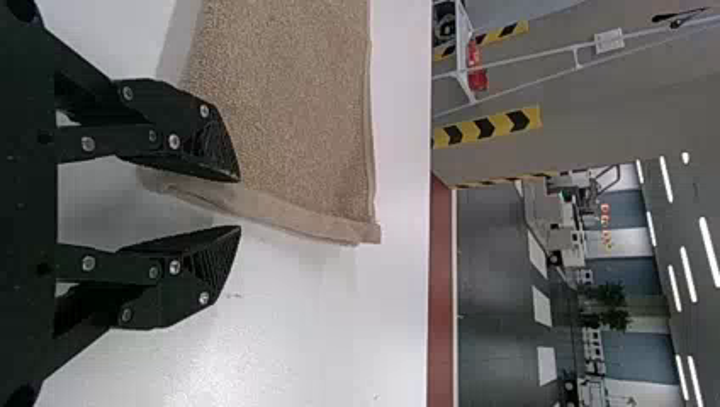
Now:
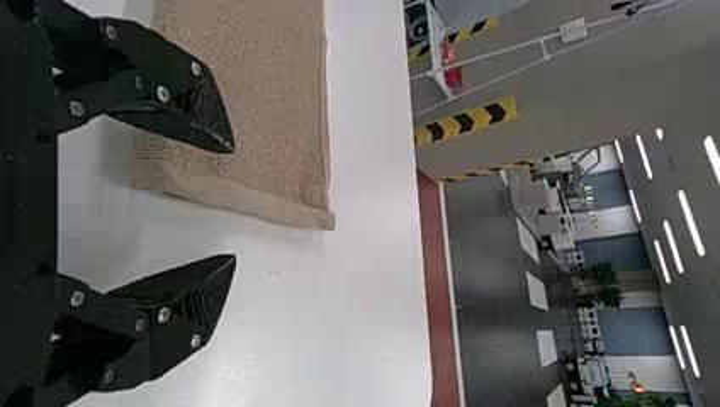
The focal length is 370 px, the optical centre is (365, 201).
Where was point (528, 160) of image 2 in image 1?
[547, 172]
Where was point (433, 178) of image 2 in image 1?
[447, 183]
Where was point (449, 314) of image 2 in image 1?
[450, 324]
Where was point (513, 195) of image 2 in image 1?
[527, 208]
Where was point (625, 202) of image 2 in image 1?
[642, 224]
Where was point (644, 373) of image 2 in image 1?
[644, 400]
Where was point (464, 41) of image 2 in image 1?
[491, 44]
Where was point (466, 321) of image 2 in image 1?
[466, 332]
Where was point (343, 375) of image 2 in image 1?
out of view
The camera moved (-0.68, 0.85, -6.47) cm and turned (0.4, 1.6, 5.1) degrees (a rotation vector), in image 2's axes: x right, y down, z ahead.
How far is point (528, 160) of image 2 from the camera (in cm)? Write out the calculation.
Same point in image 1: (547, 172)
Lens distortion: small
With the camera's turn undone = (547, 172) rotated by (-0.4, -1.6, -5.1) degrees = (531, 160)
Shift in x = 531 − 528 = 3 px, too small to triangulate
Depth by eye ≈ 270.7 cm
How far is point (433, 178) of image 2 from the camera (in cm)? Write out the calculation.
Same point in image 1: (447, 183)
Lens distortion: small
With the camera's turn undone = (447, 183) rotated by (-0.4, -1.6, -5.1) degrees = (434, 179)
Shift in x = 434 − 433 = 1 px, too small to triangulate
Depth by eye ≈ 299.8 cm
